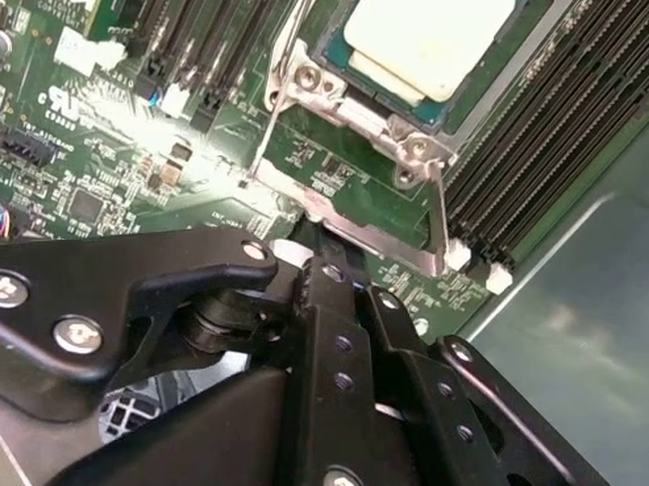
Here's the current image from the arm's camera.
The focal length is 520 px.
Prompt: Is the cpu cover at column 367, row 111 less than 13 cm away from where the picture was taken? (yes/no)
Response: No.

Prompt: Would you say point column 249, row 460 lies more than 10 cm from where the camera is? (yes/no)
Response: No.

Prompt: i need the depth for point column 590, row 73
Response: ~18.4 cm.

Prompt: Point column 104, row 291 further away than point column 150, row 67? (yes/no)
Response: No.

